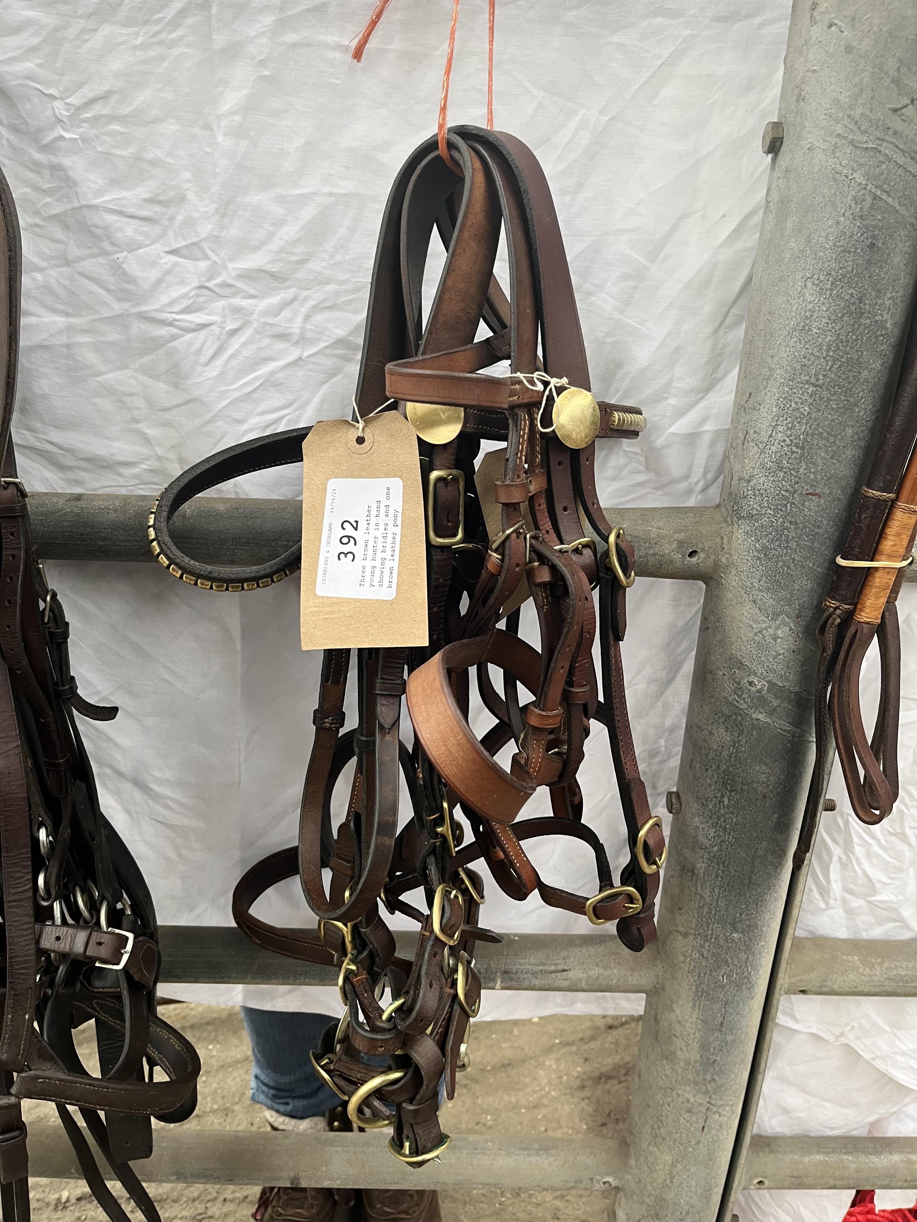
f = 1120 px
[request] Compute the norm of the vector from the manila auction tag at pixel <363, 537> to the brown leather bridle at pixel <457, 640>. Answer in a sentence.
[reply] The real-world distance between the manila auction tag at pixel <363, 537> and the brown leather bridle at pixel <457, 640> is approximately 8.5 cm.
[request] What's the distance from my viewpoint to the brass buckle at pixel <429, 506>? Answer in a sentence.
[reply] The brass buckle at pixel <429, 506> has a depth from the camera of 64.9 cm.
[request] So how far away from us is the brass stud browband at pixel <202, 579> in this picture? Answer in a sentence.
[reply] Along the camera's viewing axis, the brass stud browband at pixel <202, 579> is 66.9 cm out.
[request] How far is the brown leather bridle at pixel <457, 640> from me, looking through this camera? Answer in a sentence.
[reply] Along the camera's viewing axis, the brown leather bridle at pixel <457, 640> is 67.3 cm out.
[request] Please determine how far apart the brass stud browband at pixel <202, 579> and the brass buckle at pixel <429, 506> are. Answer in a sentence.
[reply] Going straight from the brass stud browband at pixel <202, 579> to the brass buckle at pixel <429, 506> covers 14.4 cm.
[request] For the manila auction tag and the spot at pixel <262, 320>, which is farther from the camera? Answer in a sentence.
[reply] Of the manila auction tag and the spot at pixel <262, 320>, the one sitting further away is the spot at pixel <262, 320>.
[request] From the camera's point of view, is the spot at pixel <447, 44> more than 60 cm away?
[reply] Yes.
[request] In terms of depth, which comes first from the camera: the spot at pixel <546, 305> or the spot at pixel <561, 124>? Answer in a sentence.
[reply] For the spot at pixel <546, 305> versus the spot at pixel <561, 124>, closer to the camera is the spot at pixel <546, 305>.
